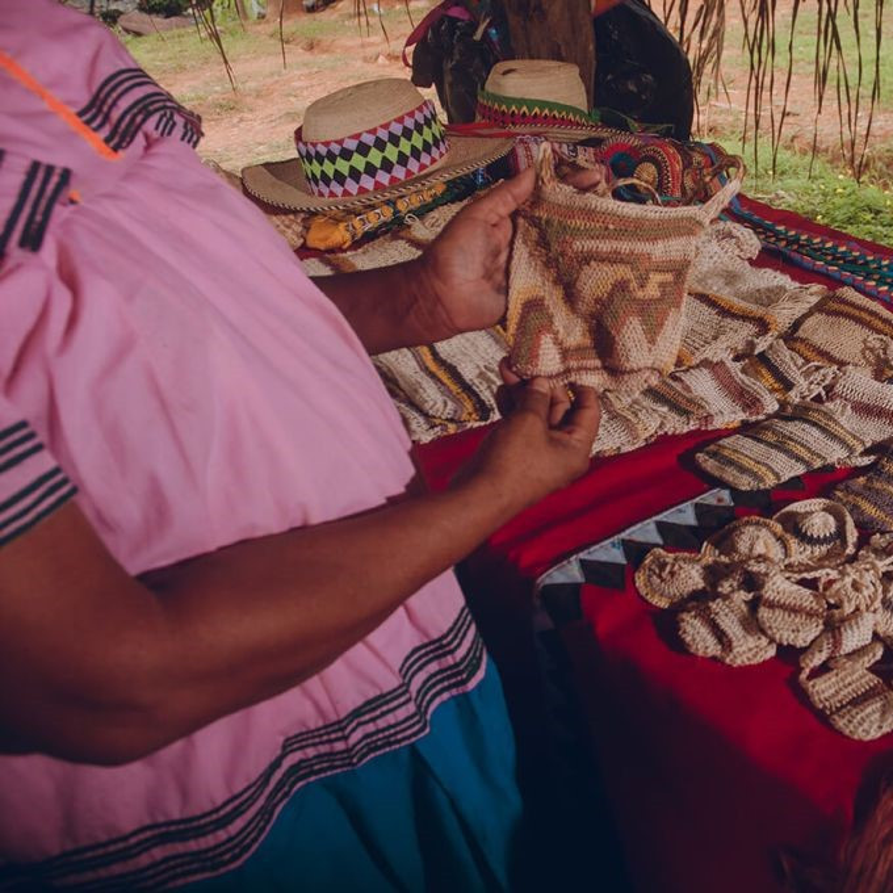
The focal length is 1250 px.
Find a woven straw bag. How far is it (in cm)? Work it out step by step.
Location: (602, 283)
Endpoints: (549, 377), (736, 159)
Size in the image = √((736 − 549)² + (377 − 159)²) = 287 px
Real size ≈ 23.9 cm
Depth = focal length × real size ÷ size in the image = 1250 × 23.9 ÷ 287 = 104.1 cm
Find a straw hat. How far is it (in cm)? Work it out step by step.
Location: (368, 151)
Endpoints: (242, 177), (510, 141)
Size in the image = √((510 − 242)² + (177 − 141)²) = 270 px
Real size ≈ 36.1 cm
Depth = focal length × real size ÷ size in the image = 1250 × 36.1 ÷ 270 = 167.1 cm
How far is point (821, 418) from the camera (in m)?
1.13
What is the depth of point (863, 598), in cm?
94.6
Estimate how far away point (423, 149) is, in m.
1.69
